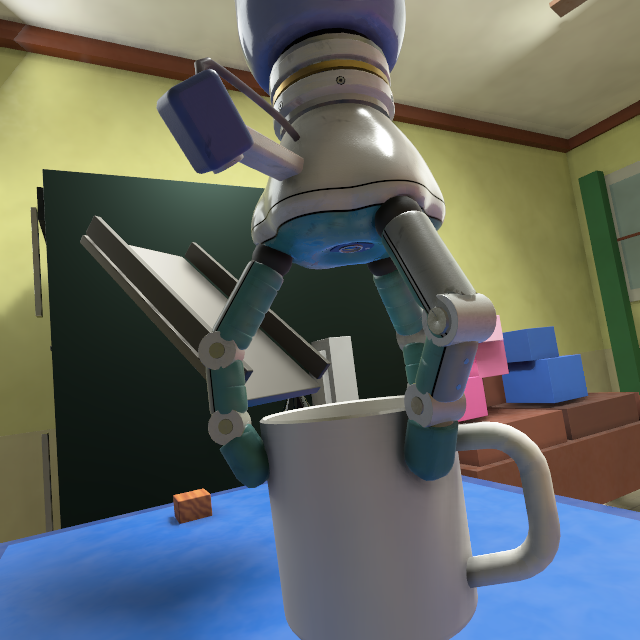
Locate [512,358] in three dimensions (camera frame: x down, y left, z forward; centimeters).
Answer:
(22.5, -112.4, 258.6)

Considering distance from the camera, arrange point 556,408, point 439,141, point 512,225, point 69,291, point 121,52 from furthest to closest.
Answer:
point 512,225 > point 439,141 > point 121,52 > point 556,408 > point 69,291

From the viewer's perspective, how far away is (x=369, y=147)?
0.585 feet

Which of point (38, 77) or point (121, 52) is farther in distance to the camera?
point (121, 52)

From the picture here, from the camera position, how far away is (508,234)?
4.387m

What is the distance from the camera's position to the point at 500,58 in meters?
3.454

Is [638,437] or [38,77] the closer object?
[638,437]

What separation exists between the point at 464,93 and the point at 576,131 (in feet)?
5.925

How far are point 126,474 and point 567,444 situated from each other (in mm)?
2012

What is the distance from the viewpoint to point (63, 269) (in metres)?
1.624

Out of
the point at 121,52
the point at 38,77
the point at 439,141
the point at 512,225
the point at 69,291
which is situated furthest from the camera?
the point at 512,225

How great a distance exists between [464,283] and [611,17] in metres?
4.214

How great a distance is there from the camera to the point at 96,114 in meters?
2.798

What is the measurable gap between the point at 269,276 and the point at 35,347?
8.994 feet

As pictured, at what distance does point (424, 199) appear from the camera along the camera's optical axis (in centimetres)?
18.1

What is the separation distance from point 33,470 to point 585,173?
5.644 m

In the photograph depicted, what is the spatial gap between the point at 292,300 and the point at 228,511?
4.134 ft

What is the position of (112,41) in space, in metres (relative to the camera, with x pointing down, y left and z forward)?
(-1.778, 1.325, 2.828)

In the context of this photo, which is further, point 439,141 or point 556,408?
point 439,141

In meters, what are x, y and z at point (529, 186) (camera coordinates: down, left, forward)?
(-1.403, -2.202, 4.657)

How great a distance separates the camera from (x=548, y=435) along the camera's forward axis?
2.190 meters

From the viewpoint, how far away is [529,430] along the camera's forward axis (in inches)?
84.11

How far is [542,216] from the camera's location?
15.341 ft
